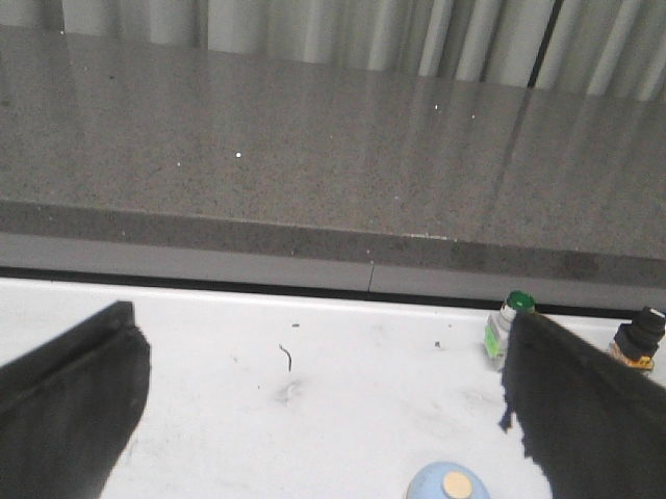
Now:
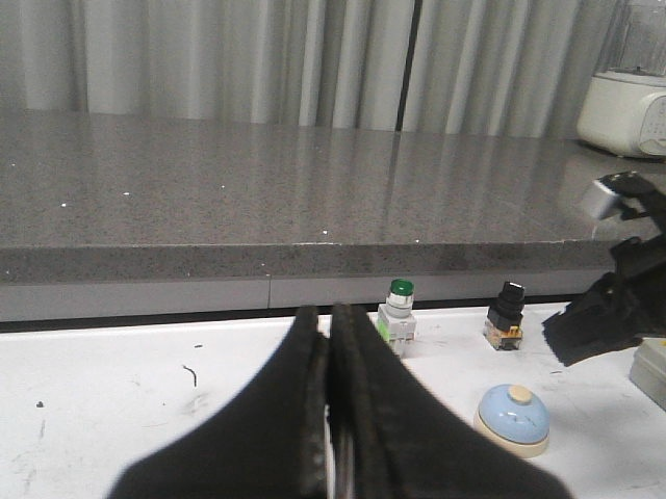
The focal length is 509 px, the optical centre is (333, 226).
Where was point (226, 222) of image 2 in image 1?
[334, 199]
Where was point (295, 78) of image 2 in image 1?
[421, 22]
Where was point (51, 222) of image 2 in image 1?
[166, 184]
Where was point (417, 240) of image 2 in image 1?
[545, 243]
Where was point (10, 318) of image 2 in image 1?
[125, 273]
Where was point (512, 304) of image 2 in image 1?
[649, 333]
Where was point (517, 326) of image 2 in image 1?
[649, 358]
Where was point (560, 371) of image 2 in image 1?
out of view
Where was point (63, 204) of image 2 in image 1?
[178, 163]
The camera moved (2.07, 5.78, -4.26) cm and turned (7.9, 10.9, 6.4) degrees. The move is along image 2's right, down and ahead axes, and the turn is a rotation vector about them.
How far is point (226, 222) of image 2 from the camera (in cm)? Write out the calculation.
Same point in image 1: (334, 199)
Lens distortion: small
With the camera's turn undone = (334, 199) rotated by (-7.9, -10.9, -6.4) degrees = (237, 275)
Disparity in y = 275 - 222 = 53 px
Pixels from centre = 275 - 226 = 49 px
Depth = (focal length × move down - pixels from centre × move ahead) / disparity = (509 × 5.78 - 49 × (-4.26)) / 53 = (2942.02 - (-208.74)) / 53 = 3150.76 / 53 = 59.4 cm
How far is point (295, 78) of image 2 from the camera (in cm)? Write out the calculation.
Same point in image 1: (421, 22)
Lens distortion: small
With the camera's turn undone = (421, 22) rotated by (-7.9, -10.9, -6.4) degrees = (304, 99)
Disparity in y = 99 - 78 = 21 px
Pixels from centre = 99 - 226 = -127 px
Depth = (focal length × move down - pixels from centre × move ahead) / disparity = (509 × 5.78 - (-127) × (-4.26)) / 21 = (2942.02 - 541.02) / 21 = 2401 / 21 = 114.3 cm
